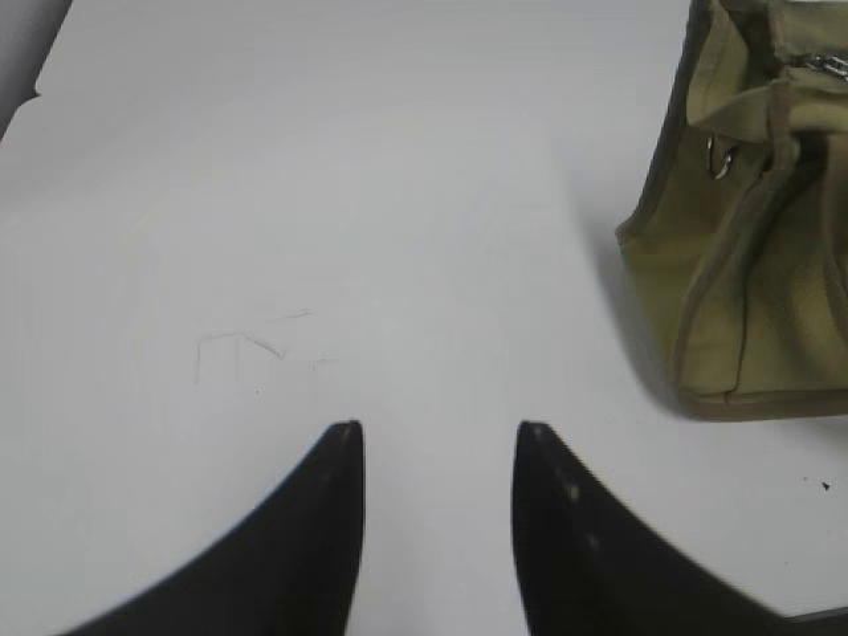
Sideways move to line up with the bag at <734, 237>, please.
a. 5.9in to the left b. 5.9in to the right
b
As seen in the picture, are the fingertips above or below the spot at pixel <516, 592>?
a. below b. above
b
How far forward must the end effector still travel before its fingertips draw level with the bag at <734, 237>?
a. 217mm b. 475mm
a
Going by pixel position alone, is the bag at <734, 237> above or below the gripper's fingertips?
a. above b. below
a
